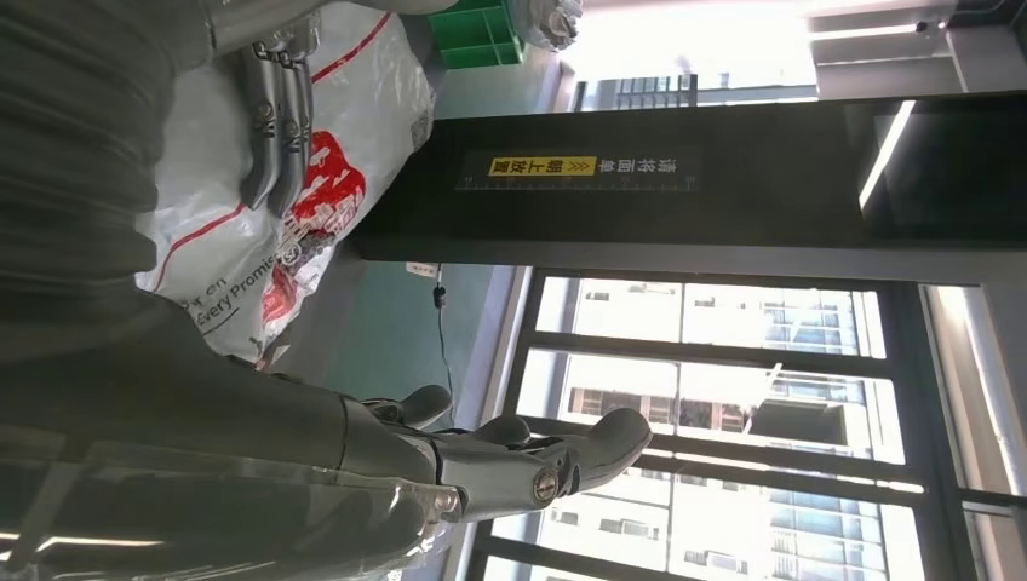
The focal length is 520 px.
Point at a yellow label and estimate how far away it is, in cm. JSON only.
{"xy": [534, 167], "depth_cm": 44.7}
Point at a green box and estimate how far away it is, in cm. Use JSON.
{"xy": [478, 29], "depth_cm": 58.0}
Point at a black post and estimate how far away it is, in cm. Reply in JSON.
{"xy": [678, 182], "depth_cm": 40.0}
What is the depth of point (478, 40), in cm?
59.3
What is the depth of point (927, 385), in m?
2.467
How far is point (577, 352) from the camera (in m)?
3.256
